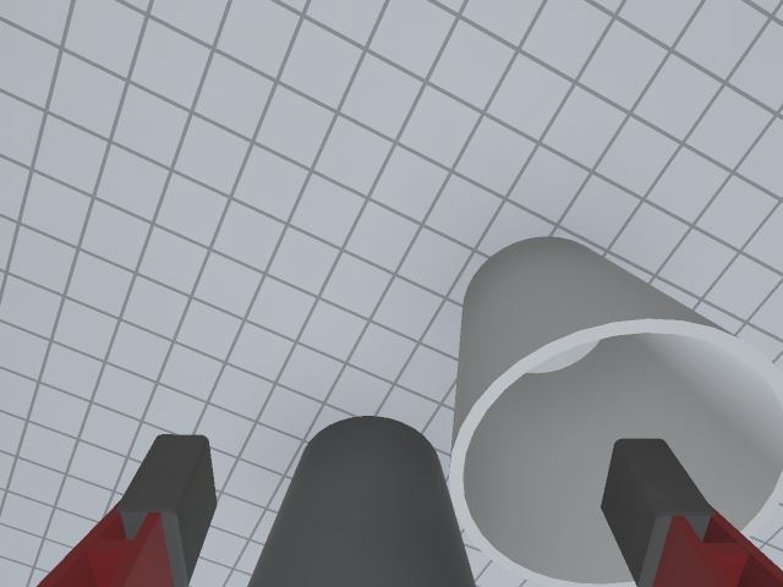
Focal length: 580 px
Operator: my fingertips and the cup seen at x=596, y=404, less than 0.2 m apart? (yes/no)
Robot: yes
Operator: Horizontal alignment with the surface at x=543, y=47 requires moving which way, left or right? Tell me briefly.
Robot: The answer is right.
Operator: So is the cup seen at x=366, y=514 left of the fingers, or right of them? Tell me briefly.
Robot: I'm going with left.
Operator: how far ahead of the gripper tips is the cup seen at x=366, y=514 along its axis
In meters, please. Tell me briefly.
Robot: 0.031 m in the pointing direction.
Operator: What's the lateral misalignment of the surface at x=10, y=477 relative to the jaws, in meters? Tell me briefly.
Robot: About 0.154 m to the left, I think.
